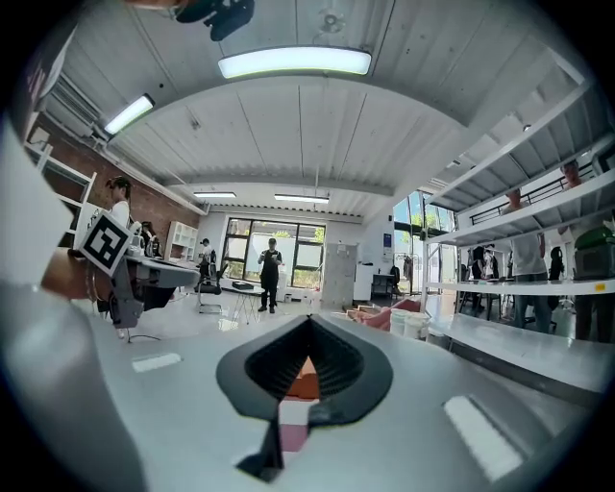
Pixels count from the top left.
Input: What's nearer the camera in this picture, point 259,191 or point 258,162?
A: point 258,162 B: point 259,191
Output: A
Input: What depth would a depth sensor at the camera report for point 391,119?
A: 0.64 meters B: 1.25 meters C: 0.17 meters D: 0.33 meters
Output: B
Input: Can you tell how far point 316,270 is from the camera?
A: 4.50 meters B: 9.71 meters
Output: A
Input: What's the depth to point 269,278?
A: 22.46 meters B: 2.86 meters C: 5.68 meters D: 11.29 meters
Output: B
